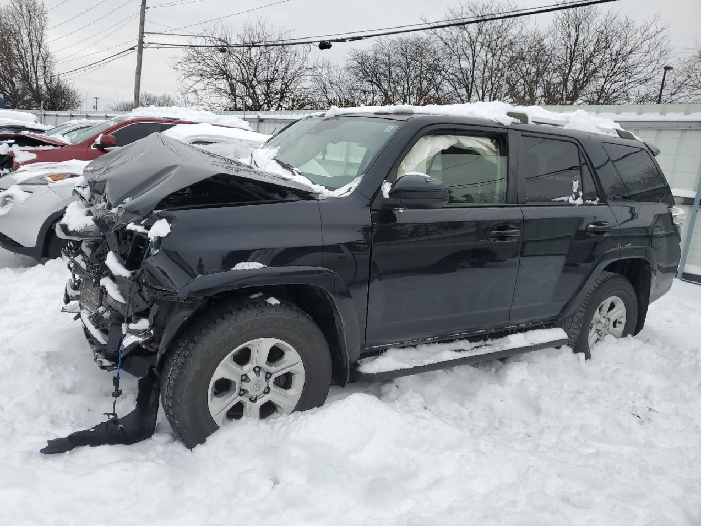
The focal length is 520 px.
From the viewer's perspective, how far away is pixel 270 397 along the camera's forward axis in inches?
107

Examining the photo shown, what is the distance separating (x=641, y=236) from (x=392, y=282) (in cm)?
246

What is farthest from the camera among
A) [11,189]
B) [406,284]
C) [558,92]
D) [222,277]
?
[558,92]

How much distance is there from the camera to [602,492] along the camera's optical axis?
253cm

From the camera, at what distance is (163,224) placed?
232cm

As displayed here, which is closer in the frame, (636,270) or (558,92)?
(636,270)

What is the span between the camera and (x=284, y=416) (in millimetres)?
2750

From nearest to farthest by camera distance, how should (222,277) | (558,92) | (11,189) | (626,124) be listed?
(222,277) < (11,189) < (626,124) < (558,92)

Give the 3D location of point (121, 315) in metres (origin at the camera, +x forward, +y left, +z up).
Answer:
(2.59, 1.14, -0.26)

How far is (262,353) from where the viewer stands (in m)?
2.63

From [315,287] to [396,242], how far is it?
0.53 m

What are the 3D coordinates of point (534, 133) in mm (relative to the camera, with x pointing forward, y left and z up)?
(3664, -1302, 914)

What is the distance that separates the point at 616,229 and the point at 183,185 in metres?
3.23

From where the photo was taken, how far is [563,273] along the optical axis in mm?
3759

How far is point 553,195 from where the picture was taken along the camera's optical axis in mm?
3723

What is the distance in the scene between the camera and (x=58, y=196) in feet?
17.9

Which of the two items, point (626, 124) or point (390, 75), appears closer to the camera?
point (626, 124)

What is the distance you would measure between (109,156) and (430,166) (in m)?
2.16

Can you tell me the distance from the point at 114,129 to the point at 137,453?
24.8 ft

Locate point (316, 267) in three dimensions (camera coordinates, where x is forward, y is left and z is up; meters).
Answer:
(2.66, 0.17, -0.03)

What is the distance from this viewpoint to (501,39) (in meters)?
35.5

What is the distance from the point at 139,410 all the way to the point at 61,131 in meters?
11.4

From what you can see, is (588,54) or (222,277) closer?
(222,277)
